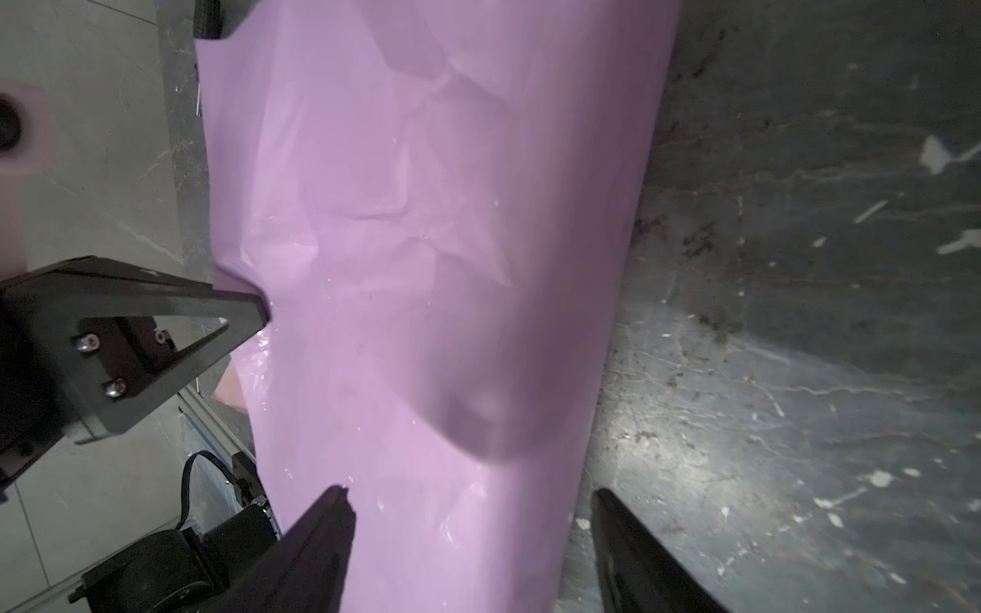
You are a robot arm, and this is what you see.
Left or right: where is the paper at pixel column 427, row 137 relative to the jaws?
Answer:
left
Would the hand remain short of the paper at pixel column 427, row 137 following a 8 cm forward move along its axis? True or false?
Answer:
false
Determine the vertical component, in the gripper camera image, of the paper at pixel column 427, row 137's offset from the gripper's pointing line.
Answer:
8.4 cm up
